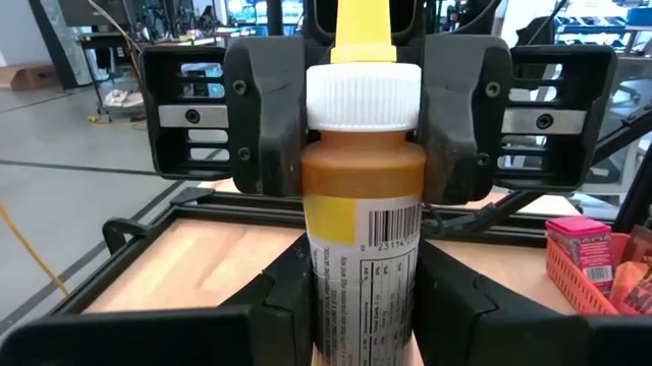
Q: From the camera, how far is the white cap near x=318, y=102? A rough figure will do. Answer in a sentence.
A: Seen from the camera, the white cap near x=318, y=102 lies at a depth of 73 mm.
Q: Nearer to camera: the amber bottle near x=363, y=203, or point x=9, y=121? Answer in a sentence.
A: Of point x=9, y=121 and the amber bottle near x=363, y=203, the one nearer the lens is the amber bottle near x=363, y=203.
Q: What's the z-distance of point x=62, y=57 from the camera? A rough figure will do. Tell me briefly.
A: Point x=62, y=57 appears at a camera distance of 4716 mm.
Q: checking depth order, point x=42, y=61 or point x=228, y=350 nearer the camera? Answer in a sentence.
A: Comparing point x=42, y=61 and point x=228, y=350, the smaller distance from the camera belongs to point x=228, y=350.
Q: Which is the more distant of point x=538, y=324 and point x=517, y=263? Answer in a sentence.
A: Between point x=538, y=324 and point x=517, y=263, the object deeper in the scene is point x=517, y=263.
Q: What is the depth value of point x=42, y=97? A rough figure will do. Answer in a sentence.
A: Relative to the camera, point x=42, y=97 sits at a depth of 4942 mm.
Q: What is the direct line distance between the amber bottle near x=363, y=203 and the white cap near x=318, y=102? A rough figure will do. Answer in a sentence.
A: The white cap near x=318, y=102 lies at a distance from the amber bottle near x=363, y=203 of about 24 mm.
